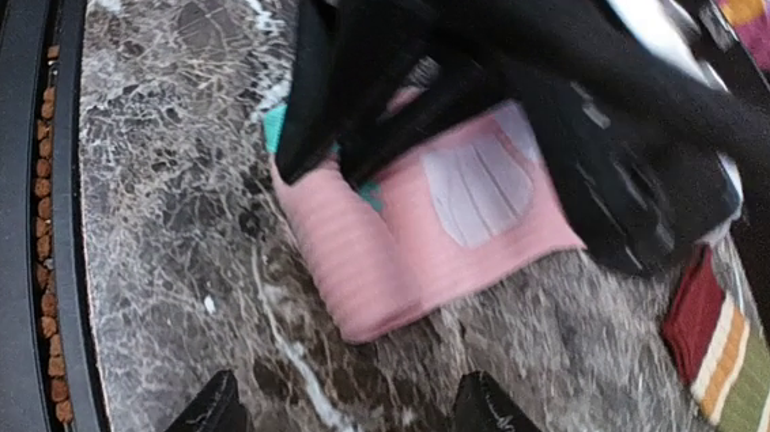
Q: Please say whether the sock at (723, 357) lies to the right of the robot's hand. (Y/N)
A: Y
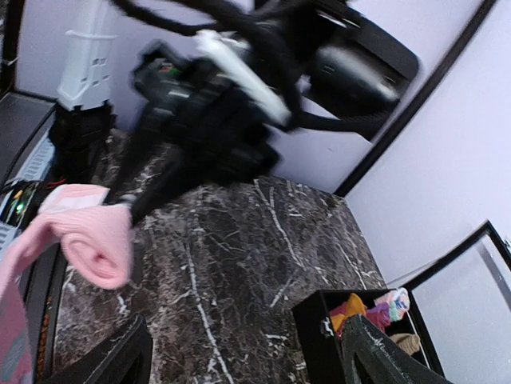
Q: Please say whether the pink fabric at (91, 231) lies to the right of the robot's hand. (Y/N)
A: N
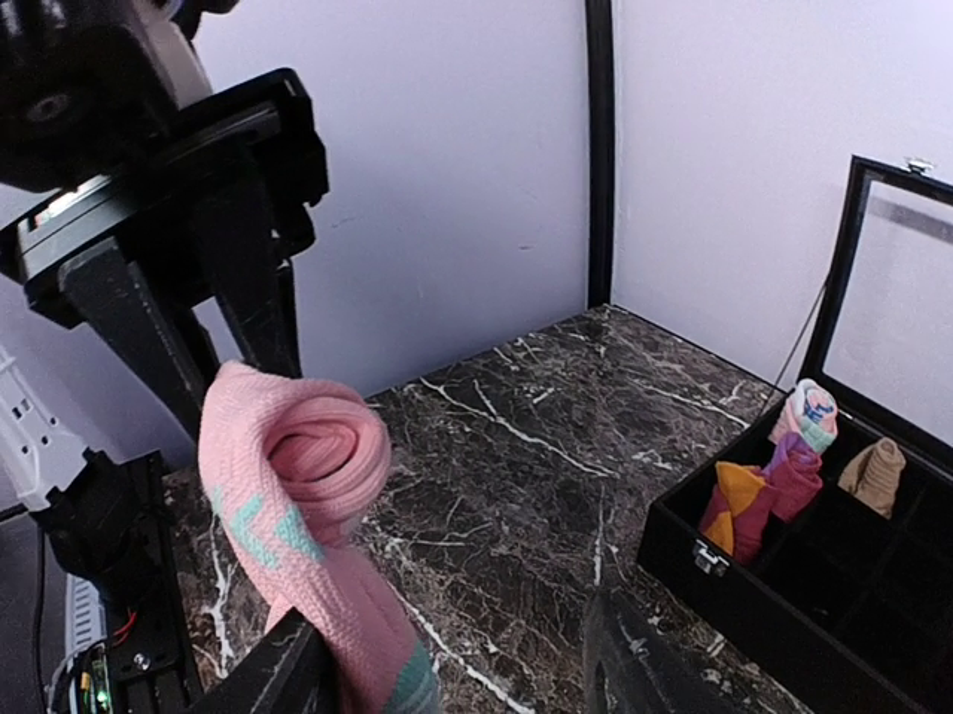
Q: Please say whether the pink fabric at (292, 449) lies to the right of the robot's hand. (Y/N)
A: N
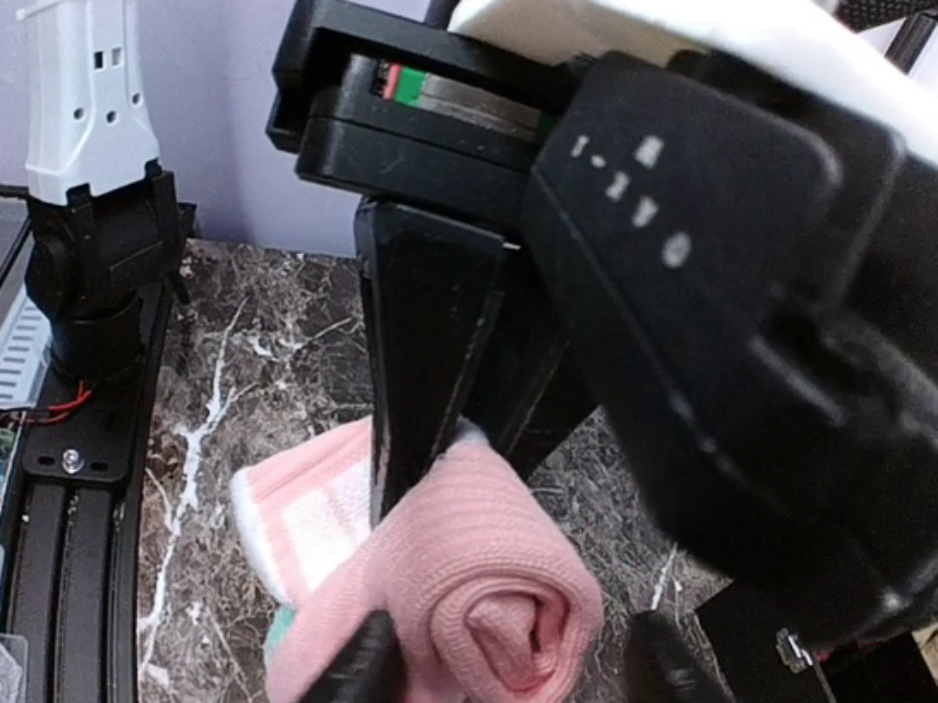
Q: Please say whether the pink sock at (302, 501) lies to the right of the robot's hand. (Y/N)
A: N
